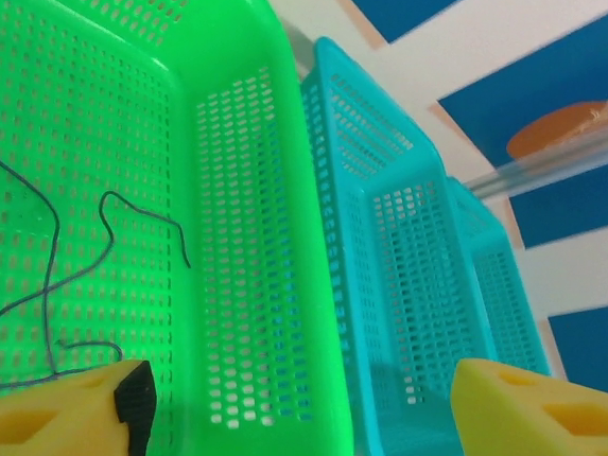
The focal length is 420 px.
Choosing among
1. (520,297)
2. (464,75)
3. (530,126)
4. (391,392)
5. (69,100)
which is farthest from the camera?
(520,297)

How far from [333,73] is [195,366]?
0.911ft

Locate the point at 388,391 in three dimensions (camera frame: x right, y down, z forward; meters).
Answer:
(0.090, 0.173, 0.442)

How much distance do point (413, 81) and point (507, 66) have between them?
0.360 ft

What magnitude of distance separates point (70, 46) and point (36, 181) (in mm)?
105

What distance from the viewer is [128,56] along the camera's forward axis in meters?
0.307

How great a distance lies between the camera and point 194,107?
1.076 ft

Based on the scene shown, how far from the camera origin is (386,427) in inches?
15.05

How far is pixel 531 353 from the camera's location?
0.632 m

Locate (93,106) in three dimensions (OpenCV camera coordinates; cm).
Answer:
(-13.9, -8.0, 27.0)

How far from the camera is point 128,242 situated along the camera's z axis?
10.21 inches

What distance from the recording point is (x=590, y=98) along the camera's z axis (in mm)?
558

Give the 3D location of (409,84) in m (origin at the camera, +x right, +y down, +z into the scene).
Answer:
(0.125, -0.171, 0.495)

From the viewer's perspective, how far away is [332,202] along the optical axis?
28.3 cm

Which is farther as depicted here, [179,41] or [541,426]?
[179,41]

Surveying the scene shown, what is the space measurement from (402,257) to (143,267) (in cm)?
32.7

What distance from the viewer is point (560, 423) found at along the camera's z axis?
7.1cm

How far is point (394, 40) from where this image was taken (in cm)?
43.2

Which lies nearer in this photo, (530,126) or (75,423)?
(75,423)

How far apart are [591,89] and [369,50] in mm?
319

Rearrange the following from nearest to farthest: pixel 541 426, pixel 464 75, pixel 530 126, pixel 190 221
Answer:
1. pixel 541 426
2. pixel 190 221
3. pixel 464 75
4. pixel 530 126

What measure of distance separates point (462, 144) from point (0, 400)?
649 millimetres

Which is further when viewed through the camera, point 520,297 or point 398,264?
point 520,297
